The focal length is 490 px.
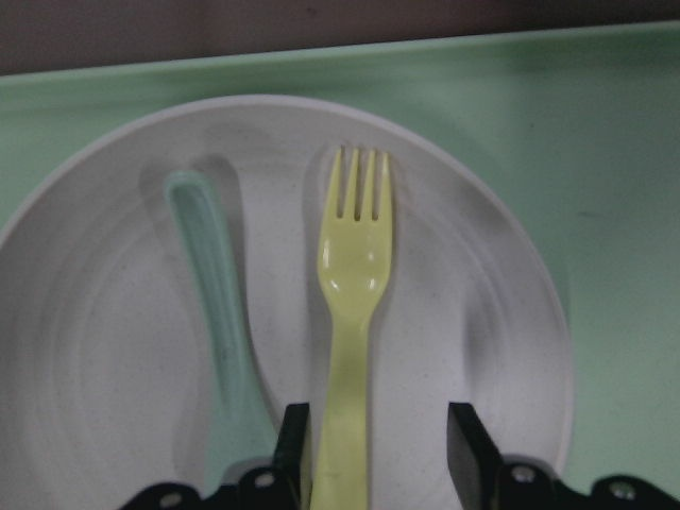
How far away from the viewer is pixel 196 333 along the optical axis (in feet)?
0.577

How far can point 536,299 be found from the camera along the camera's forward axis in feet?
0.571

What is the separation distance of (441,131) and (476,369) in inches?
3.47

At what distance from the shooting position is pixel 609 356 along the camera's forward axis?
187 millimetres

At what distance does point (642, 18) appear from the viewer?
17.5cm

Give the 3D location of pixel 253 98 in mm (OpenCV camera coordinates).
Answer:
(-27, -48, 149)

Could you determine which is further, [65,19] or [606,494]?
[65,19]

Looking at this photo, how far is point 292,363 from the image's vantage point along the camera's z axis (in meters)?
0.179

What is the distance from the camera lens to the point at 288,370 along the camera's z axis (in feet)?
0.589

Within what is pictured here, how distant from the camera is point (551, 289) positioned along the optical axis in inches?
6.70

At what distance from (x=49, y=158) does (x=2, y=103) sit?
23 millimetres

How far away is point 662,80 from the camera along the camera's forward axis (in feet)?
0.577

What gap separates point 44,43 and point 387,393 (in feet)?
0.562

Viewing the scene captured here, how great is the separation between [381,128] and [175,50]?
7.8 cm

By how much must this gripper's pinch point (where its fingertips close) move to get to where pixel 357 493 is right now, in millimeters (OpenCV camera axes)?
(-6, 29, 20)

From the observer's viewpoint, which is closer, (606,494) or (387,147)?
(606,494)

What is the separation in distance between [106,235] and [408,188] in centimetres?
10.2

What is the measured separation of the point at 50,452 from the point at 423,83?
188 millimetres

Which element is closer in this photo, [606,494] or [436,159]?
[606,494]

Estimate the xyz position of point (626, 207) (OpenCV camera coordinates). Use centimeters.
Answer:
(10.5, -1.8, 18.1)

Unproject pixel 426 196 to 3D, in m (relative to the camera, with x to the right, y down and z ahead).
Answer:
(0.028, -0.020, 0.164)

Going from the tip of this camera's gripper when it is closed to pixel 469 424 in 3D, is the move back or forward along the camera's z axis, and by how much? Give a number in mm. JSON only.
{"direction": "back", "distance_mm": 21}

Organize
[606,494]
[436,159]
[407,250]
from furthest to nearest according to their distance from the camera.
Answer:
[407,250] → [436,159] → [606,494]

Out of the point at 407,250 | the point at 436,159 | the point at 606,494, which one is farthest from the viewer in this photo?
the point at 407,250

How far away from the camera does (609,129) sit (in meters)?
0.177

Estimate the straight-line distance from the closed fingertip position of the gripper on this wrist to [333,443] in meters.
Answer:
0.024

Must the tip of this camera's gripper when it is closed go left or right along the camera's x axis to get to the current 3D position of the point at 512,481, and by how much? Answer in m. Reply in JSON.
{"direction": "right", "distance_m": 0.026}
